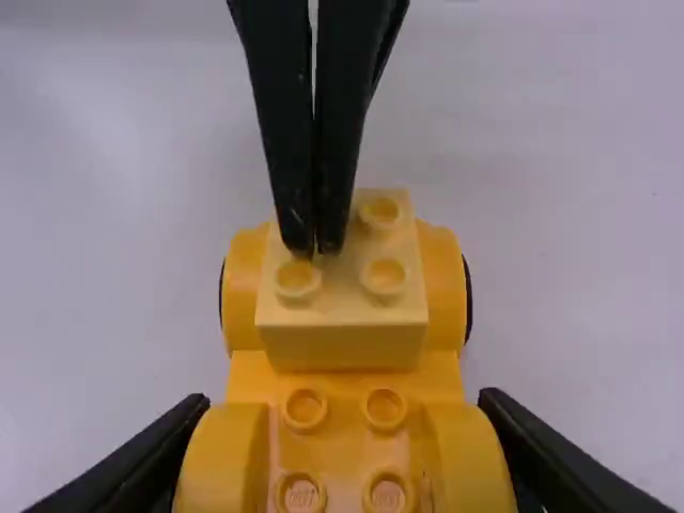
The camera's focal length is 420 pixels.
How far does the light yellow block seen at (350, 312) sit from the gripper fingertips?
The light yellow block seen at (350, 312) is 3.0 centimeters away.
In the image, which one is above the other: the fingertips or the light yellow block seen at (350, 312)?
In the image, the light yellow block seen at (350, 312) is above the fingertips.
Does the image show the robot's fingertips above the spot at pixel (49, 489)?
Yes.
